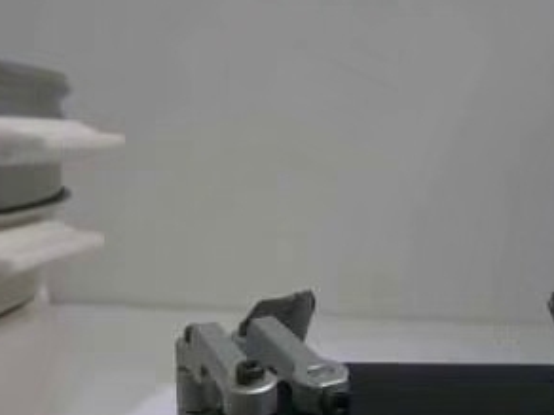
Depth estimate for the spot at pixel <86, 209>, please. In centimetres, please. 70.7 cm
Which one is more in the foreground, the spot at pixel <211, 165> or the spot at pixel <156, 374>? the spot at pixel <156, 374>
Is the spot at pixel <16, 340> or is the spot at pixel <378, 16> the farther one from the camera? the spot at pixel <378, 16>
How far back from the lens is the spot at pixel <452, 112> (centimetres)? 63.4 cm
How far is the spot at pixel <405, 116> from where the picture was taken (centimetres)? 64.2 cm
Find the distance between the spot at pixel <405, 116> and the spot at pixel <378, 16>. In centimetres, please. 10.8 cm
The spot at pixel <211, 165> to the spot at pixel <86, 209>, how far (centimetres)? 13.9 cm
